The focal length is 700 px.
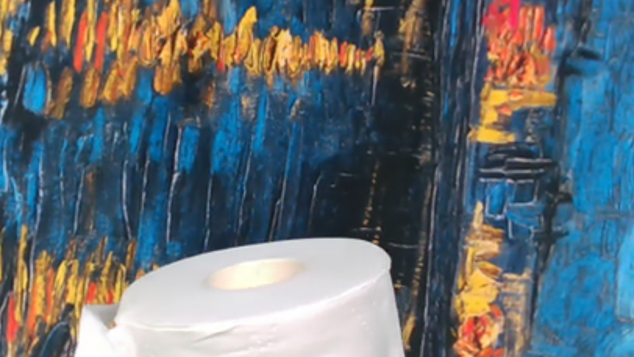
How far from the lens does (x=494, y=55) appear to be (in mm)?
366

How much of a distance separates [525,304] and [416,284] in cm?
5.9

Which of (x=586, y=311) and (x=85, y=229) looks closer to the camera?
(x=85, y=229)

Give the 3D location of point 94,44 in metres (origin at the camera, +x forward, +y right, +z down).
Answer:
(0.345, -0.110, -0.066)

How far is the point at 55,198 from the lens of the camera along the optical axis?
1.144ft

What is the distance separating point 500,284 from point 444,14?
5.63 inches

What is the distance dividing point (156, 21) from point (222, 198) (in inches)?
3.70

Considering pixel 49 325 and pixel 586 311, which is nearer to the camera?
pixel 49 325

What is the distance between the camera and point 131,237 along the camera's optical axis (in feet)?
1.17

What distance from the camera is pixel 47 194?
1.142 ft

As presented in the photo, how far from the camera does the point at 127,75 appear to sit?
1.138 ft

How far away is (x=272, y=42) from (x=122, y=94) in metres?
0.08

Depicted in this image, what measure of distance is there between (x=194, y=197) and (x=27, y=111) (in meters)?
0.09

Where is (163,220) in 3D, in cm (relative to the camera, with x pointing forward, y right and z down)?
(35.6, -7.9, 2.2)

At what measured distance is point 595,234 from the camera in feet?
1.25

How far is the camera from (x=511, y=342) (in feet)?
1.25

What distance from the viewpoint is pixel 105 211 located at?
35.2 centimetres

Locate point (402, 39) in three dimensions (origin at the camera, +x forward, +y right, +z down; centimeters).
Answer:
(36.1, 4.3, -7.0)

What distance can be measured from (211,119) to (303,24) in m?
0.07

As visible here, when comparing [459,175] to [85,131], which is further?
[459,175]

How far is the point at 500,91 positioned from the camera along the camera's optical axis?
1.208ft
